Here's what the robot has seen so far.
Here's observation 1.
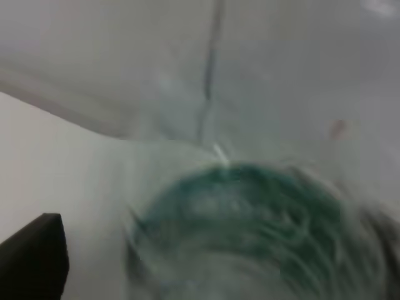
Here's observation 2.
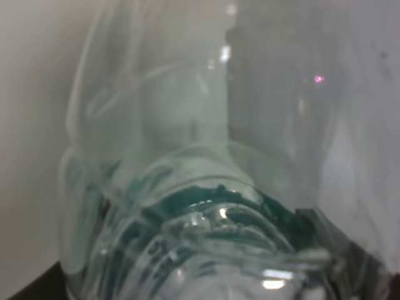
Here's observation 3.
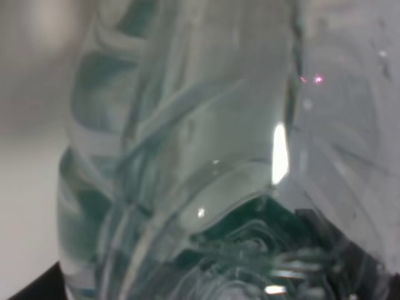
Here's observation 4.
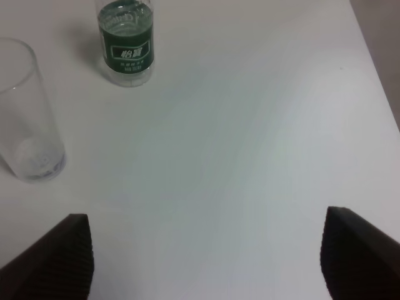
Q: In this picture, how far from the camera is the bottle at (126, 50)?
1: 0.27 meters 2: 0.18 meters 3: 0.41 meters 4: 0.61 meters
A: 3: 0.41 meters
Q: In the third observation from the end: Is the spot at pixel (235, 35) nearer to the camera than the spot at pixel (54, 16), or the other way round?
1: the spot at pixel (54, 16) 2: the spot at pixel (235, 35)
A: 1: the spot at pixel (54, 16)
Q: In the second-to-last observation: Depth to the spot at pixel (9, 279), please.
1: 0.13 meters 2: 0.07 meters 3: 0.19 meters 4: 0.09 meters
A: 3: 0.19 meters
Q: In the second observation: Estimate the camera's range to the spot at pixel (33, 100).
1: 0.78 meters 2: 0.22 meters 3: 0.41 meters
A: 2: 0.22 meters
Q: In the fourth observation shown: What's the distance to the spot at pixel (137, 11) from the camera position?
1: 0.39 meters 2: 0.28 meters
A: 1: 0.39 meters
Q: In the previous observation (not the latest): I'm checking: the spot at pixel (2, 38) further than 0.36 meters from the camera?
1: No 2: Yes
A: 1: No
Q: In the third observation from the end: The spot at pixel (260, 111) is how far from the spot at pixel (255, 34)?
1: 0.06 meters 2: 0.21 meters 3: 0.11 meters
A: 1: 0.06 meters
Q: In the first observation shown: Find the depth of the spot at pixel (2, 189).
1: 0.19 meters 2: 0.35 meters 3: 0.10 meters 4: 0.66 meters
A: 1: 0.19 meters
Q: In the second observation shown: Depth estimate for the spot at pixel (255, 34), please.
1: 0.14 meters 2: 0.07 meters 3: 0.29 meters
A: 3: 0.29 meters
